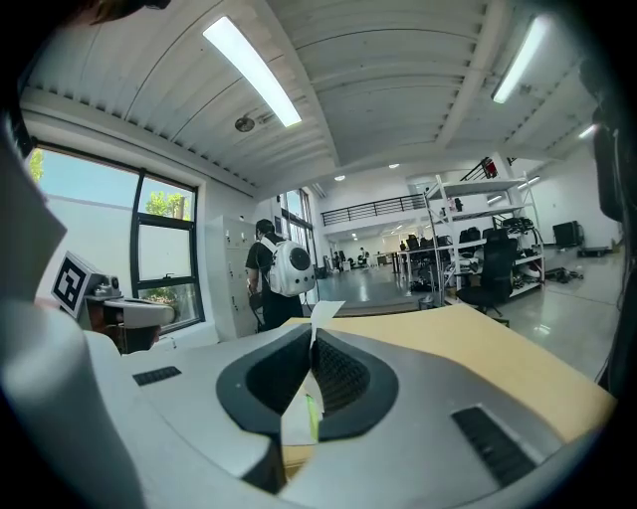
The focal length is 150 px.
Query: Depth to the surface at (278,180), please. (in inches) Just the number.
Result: 106.5
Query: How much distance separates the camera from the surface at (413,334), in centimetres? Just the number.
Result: 48.6
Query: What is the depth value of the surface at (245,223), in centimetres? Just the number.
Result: 211.0
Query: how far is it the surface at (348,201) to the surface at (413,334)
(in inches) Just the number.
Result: 180.0
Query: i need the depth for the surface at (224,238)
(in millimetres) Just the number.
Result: 1717
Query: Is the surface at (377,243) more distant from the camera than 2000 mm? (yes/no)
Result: yes
